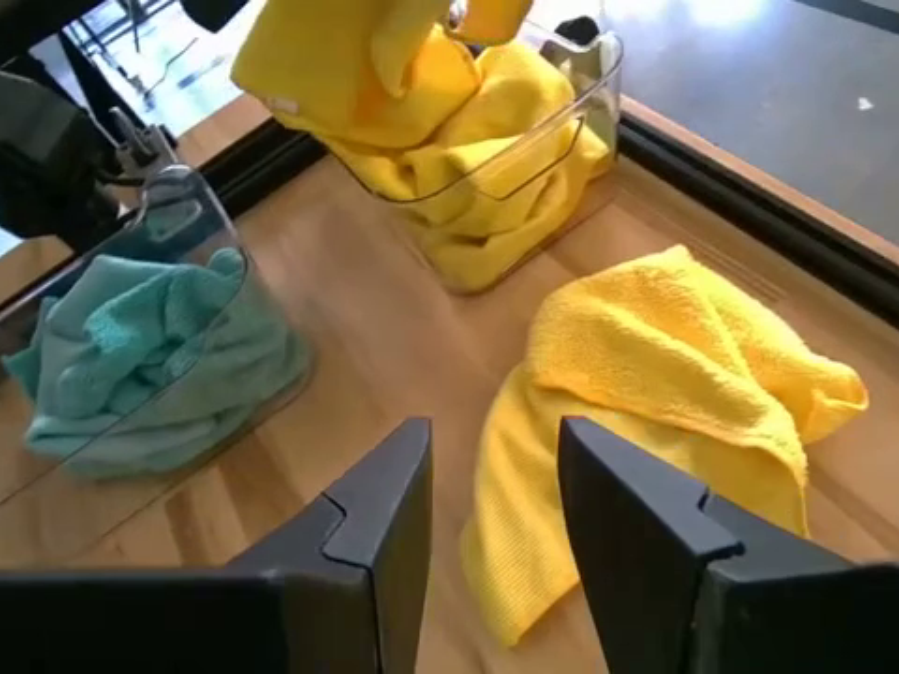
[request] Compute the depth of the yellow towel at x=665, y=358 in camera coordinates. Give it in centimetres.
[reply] Its depth is about 32.0 centimetres.
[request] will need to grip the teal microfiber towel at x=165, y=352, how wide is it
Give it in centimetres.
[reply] Just about 17.5 centimetres.
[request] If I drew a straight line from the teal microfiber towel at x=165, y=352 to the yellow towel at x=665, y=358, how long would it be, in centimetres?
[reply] Roughly 29.3 centimetres in a straight line.
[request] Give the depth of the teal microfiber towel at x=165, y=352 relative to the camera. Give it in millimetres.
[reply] I'd estimate 371 millimetres.
